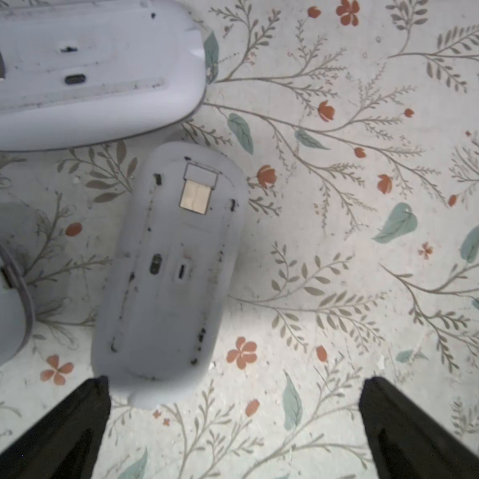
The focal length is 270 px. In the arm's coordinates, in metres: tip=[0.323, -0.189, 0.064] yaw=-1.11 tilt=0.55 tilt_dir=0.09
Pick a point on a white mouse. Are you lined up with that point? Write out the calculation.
White mouse: at (158, 320)
Going straight down, the gripper lands at: (218, 359)
Offset right in the picture ≈ -0.026 m
Offset up in the picture ≈ 0.019 m
Picture right, in the arm's axes = (cos(yaw), sin(yaw)) = (cos(-1.11), sin(-1.11)) = (0.445, -0.896)
Picture up, in the arm's axes = (-sin(yaw), cos(yaw)) = (0.896, 0.445)
Move = offset right · picture right + offset up · picture up = -0.026 · (0.445, -0.896) + 0.019 · (0.896, 0.445) = (0.005, 0.032) m
New position = tip + move = (0.323, -0.189) + (0.005, 0.032) = (0.328, -0.157) m
Length of the move = √(0.005² + 0.032²) = 0.032 m
Lined up (within 0.02 m)? 0.032 ≥ 0.02, so no
